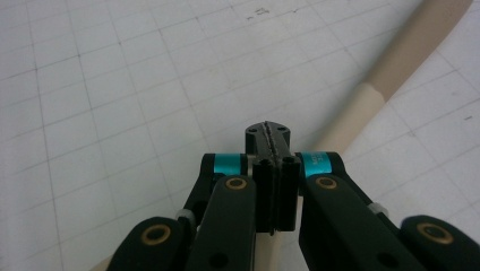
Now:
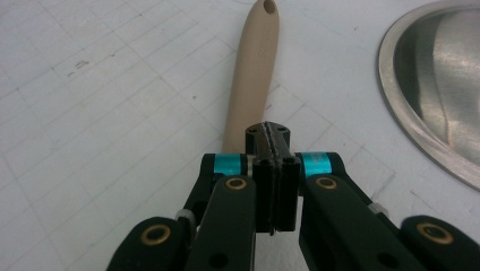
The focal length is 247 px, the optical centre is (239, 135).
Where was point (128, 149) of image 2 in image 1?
[307, 112]
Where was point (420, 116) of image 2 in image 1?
out of view
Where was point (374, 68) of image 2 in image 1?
out of view
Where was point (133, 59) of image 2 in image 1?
[316, 21]
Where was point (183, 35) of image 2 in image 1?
[372, 12]
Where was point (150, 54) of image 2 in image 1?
[334, 22]
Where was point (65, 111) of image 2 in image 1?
[242, 53]
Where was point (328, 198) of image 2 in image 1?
on the gripper
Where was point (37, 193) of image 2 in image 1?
[211, 126]
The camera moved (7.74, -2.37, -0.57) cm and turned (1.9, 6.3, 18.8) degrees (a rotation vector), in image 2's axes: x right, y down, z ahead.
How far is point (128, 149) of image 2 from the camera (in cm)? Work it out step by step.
In image 1: (307, 112)
Lens distortion: small
Without the rotation = (307, 112) rotated by (-1.9, -6.3, -18.8) degrees = (269, 105)
Shift in x = 269 - 128 = 141 px
Pixels from centre = 269 - 239 = 30 px
Depth = (focal length * move right - pixels from centre * move ahead) / shift = (247 * 7.74 - 30 * (-0.57)) / 141 = (1911.78 - (-17.1)) / 141 = 1928.88 / 141 = 13.7 cm
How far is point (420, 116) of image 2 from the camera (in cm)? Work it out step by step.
In image 1: out of view, so can't triangulate
Estimated depth ≈ 13.3 cm
